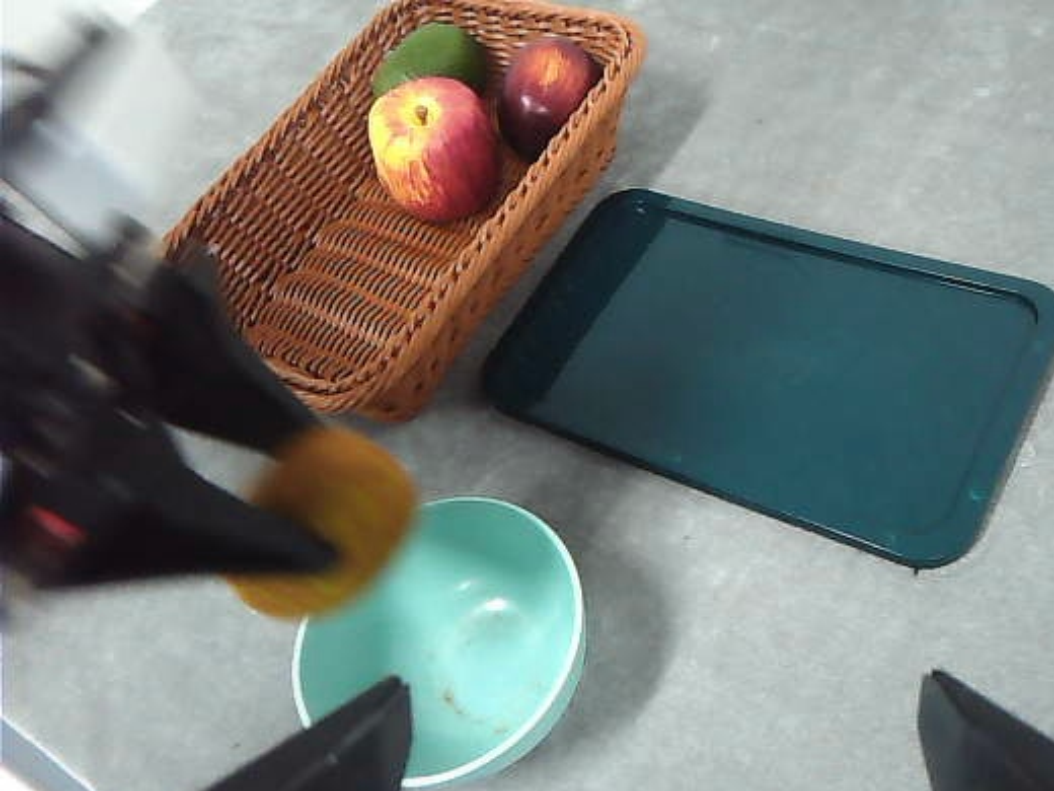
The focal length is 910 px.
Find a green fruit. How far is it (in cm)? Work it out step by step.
Position in the image: (434, 49)
Endpoints: (384, 60), (486, 56)
Apparent span = √((486 - 384)² + (60 - 56)²) = 102 px
Physical span ≈ 6.1 cm
Depth = focal length × physical span / apparent span = 910 × 6.1 / 102 = 54.4 cm
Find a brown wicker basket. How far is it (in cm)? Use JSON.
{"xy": [353, 295], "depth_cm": 53.5}
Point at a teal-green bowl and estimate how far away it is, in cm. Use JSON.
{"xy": [475, 613], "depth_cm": 42.6}
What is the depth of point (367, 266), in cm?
54.5
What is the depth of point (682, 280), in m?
0.499
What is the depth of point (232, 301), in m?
0.534
